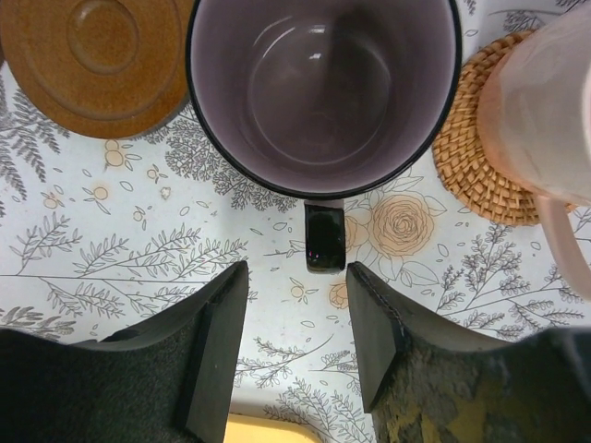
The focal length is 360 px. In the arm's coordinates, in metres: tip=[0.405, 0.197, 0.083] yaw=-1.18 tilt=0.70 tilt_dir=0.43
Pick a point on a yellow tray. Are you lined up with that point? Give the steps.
Yellow tray: pixel (243, 429)
Going straight down, the gripper lands at: (303, 234)
Gap right in the picture ≈ -0.042 m
Gap up in the picture ≈ -0.139 m
Picture right, in the arm's axes = (cos(yaw), sin(yaw)) = (cos(-1.18), sin(-1.18)) = (0.381, -0.925)
Picture up, in the arm's axes = (-sin(yaw), cos(yaw)) = (0.925, 0.381)
Move = gap right · picture right + gap up · picture up = -0.042 · (0.381, -0.925) + (-0.139) · (0.925, 0.381) = (-0.145, -0.014) m
New position = tip + move = (0.405, 0.197) + (-0.145, -0.014) = (0.260, 0.183) m
Distance to move = √((-0.145)² + (-0.014)²) = 0.146 m
Lined up (within 0.02 m)? 0.146 ≥ 0.02, so no
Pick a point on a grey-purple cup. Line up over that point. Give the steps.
Grey-purple cup: pixel (320, 96)
Going straight down, the gripper lands at: (303, 234)
Gap right in the picture ≈ 0.011 m
Gap up in the picture ≈ 0.079 m
Picture right, in the arm's axes = (cos(yaw), sin(yaw)) = (cos(-1.18), sin(-1.18)) = (0.381, -0.925)
Picture up, in the arm's axes = (-sin(yaw), cos(yaw)) = (0.925, 0.381)
Move = gap right · picture right + gap up · picture up = 0.011 · (0.381, -0.925) + 0.079 · (0.925, 0.381) = (0.077, 0.020) m
New position = tip + move = (0.405, 0.197) + (0.077, 0.020) = (0.482, 0.217) m
Distance to move = √(0.077² + 0.020²) = 0.080 m
Lined up to begin with (within 0.02 m)? 0.080 ≥ 0.02, so no
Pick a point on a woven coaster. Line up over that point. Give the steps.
Woven coaster: pixel (489, 194)
Going straight down, the gripper lands at: (303, 234)
Gap right in the picture ≈ 0.109 m
Gap up in the picture ≈ 0.025 m
Picture right, in the arm's axes = (cos(yaw), sin(yaw)) = (cos(-1.18), sin(-1.18)) = (0.381, -0.925)
Picture up, in the arm's axes = (-sin(yaw), cos(yaw)) = (0.925, 0.381)
Move = gap right · picture right + gap up · picture up = 0.109 · (0.381, -0.925) + 0.025 · (0.925, 0.381) = (0.065, -0.091) m
New position = tip + move = (0.405, 0.197) + (0.065, -0.091) = (0.470, 0.106) m
Distance to move = √(0.065² + (-0.091)²) = 0.112 m
Lined up to begin with (within 0.02 m)? 0.112 ≥ 0.02, so no
